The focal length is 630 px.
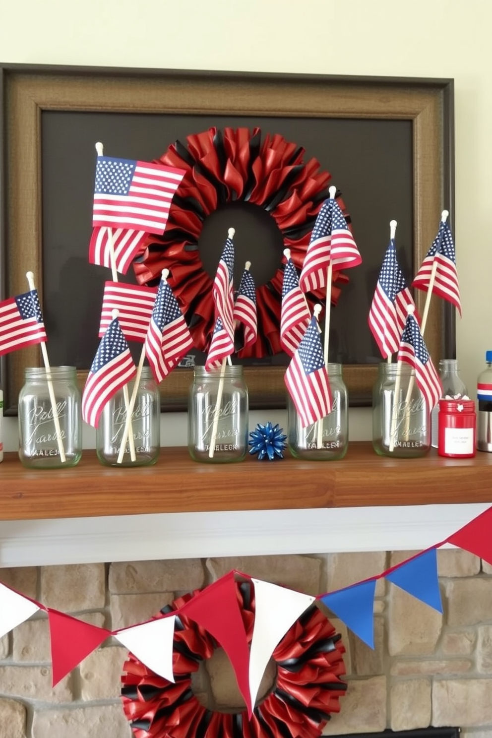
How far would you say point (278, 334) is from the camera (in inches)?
48.4

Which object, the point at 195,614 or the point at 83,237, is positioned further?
the point at 83,237

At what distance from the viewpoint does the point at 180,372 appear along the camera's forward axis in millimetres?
1218

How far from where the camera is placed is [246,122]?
1.23 m

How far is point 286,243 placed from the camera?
47.7 inches

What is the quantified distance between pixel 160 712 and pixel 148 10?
133cm

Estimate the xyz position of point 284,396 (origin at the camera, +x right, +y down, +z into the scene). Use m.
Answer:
(0.08, 0.05, 1.24)

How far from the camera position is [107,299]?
1.04 m

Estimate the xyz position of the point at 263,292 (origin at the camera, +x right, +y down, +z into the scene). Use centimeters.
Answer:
(3, -15, 121)

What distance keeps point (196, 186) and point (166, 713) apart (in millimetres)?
985

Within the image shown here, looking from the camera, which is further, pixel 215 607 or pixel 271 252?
pixel 271 252

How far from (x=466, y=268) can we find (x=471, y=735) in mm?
978

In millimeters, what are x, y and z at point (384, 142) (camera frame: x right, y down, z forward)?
(278, -454, 1258)

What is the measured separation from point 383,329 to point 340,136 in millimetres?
416

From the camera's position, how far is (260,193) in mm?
1196

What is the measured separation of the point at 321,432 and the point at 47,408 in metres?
0.48

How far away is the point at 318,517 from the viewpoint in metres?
1.21

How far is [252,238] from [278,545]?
60 cm

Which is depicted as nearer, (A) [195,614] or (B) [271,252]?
(A) [195,614]

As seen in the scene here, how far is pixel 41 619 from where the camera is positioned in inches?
47.6

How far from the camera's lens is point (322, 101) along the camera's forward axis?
1238 millimetres
